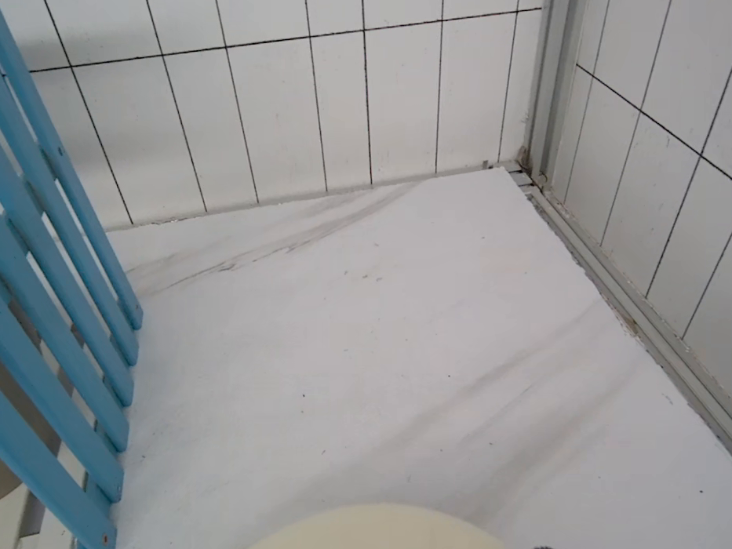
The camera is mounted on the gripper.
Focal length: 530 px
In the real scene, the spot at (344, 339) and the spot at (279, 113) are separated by 25.6 centimeters, point to point.
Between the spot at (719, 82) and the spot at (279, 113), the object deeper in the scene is the spot at (279, 113).
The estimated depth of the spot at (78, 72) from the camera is 50.6 centimeters.
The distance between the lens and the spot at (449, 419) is 34.4 centimeters.
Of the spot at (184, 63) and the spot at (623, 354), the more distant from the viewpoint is the spot at (184, 63).
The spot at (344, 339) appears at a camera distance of 40.8 centimeters.
